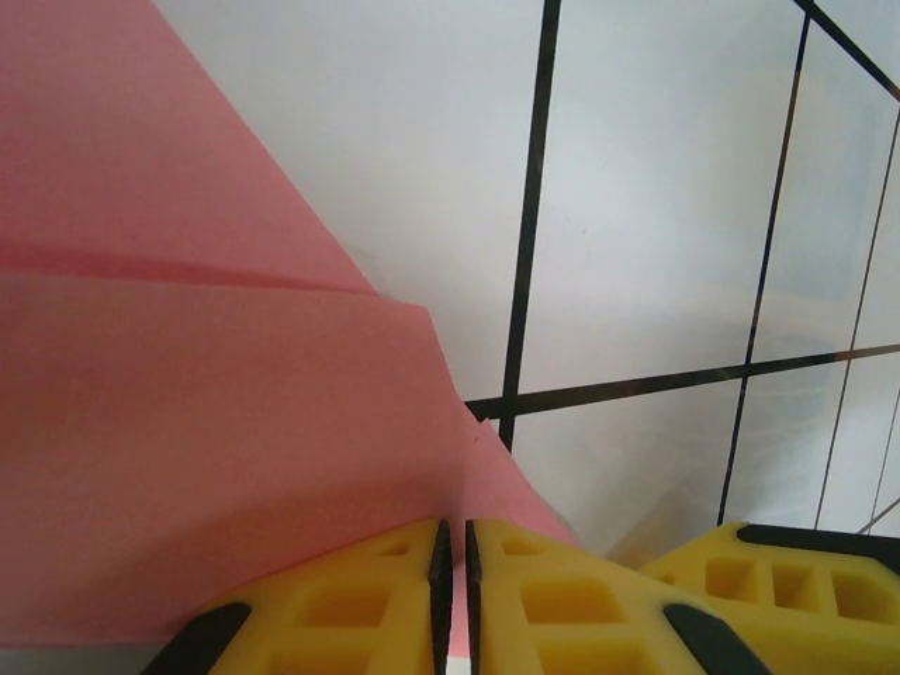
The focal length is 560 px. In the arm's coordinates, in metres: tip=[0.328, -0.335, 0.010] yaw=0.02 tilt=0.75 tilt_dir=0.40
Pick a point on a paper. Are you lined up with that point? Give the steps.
Paper: pixel (135, 176)
Going straight down, the gripper lands at: (452, 541)
Error right in the picture ≈ -0.042 m
Error up in the picture ≈ 0.058 m
Picture right, in the arm's axes = (cos(yaw), sin(yaw)) = (cos(0.02), sin(0.02)) = (1.000, 0.020)
Picture up, in the arm's axes = (-sin(yaw), cos(yaw)) = (-0.020, 1.000)
Move = error right × picture right + error up × picture up = -0.042 × (1.000, 0.020) + 0.058 × (-0.020, 1.000) = (-0.043, 0.057) m
New position = tip + move = (0.328, -0.335) + (-0.043, 0.057) = (0.285, -0.278) m
Length of the move = √((-0.043)² + 0.057²) = 0.071 m
Lined up (within 0.02 m)? 0.071 ≥ 0.02, so no
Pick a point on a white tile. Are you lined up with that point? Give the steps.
White tile: pixel (845, 116)
Going straight down, the gripper lands at: (452, 541)
Error right in the picture ≈ 0.165 m
Error up in the picture ≈ 0.088 m
Picture right, in the arm's axes = (cos(yaw), sin(yaw)) = (cos(0.02), sin(0.02)) = (1.000, 0.020)
Picture up, in the arm's axes = (-sin(yaw), cos(yaw)) = (-0.020, 1.000)
Move = error right × picture right + error up × picture up = 0.165 × (1.000, 0.020) + 0.088 × (-0.020, 1.000) = (0.163, 0.091) m
New position = tip + move = (0.328, -0.335) + (0.163, 0.091) = (0.491, -0.244) m
Length of the move = √(0.163² + 0.091²) = 0.187 m
Lined up (within 0.02 m)? 0.187 ≥ 0.02, so no
